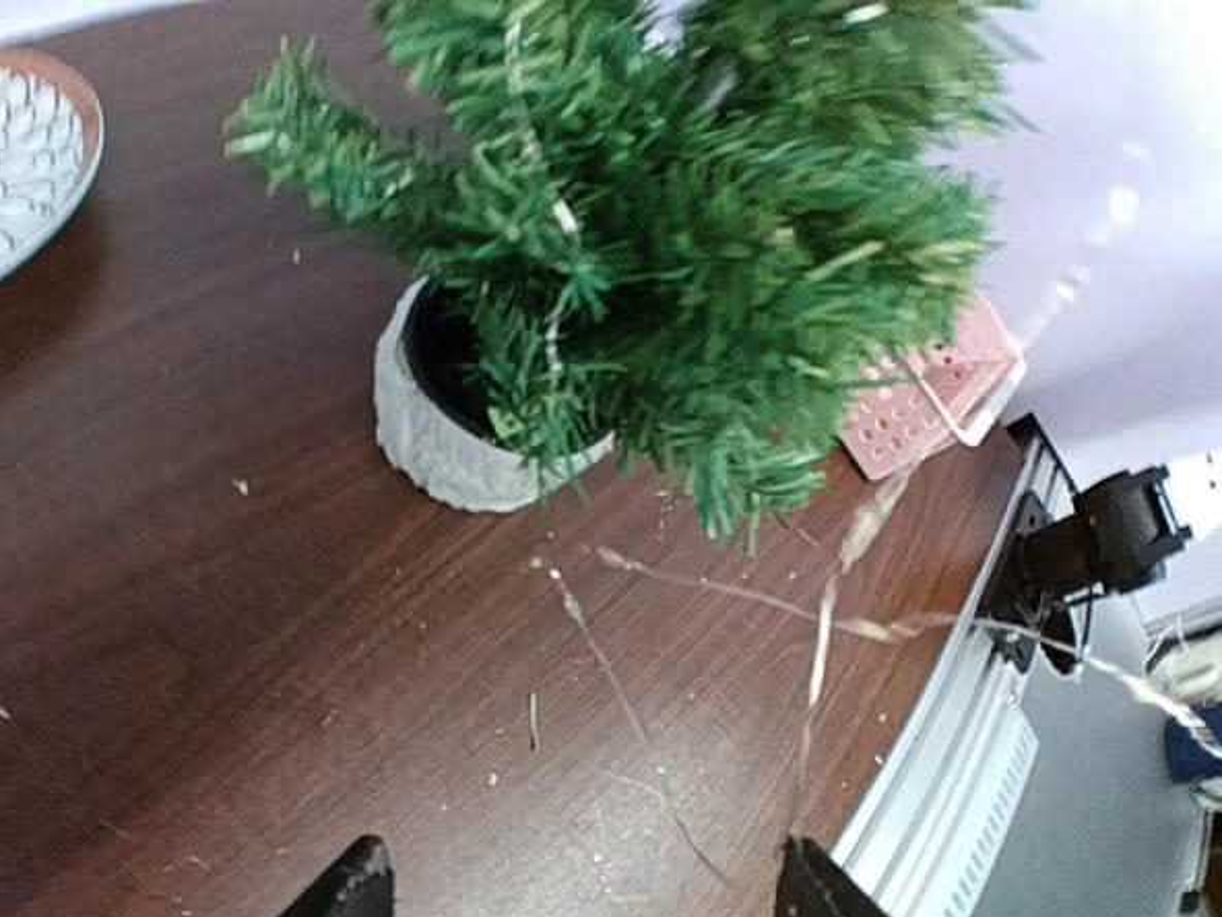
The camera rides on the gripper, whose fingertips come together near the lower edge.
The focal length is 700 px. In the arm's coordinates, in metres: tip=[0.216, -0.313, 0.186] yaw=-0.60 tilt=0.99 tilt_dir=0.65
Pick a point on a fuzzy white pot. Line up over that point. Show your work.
Fuzzy white pot: pixel (467, 473)
Going straight down, the gripper lands at: (384, 855)
Error right in the image ≈ 0.010 m
Error up in the image ≈ 0.144 m
Image right, in the arm's axes = (cos(yaw), sin(yaw)) = (cos(-0.60), sin(-0.60)) = (0.825, -0.565)
Image up, in the arm's axes = (-sin(yaw), cos(yaw)) = (0.565, 0.825)
Move = error right × image right + error up × image up = 0.010 × (0.825, -0.565) + 0.144 × (0.565, 0.825) = (0.090, 0.113) m
Target = tip + move = (0.216, -0.313) + (0.090, 0.113) = (0.306, -0.200) m
Distance to move = √(0.090² + 0.113²) = 0.144 m
Already lined up (within 0.02 m)? 0.144 ≥ 0.02, so no
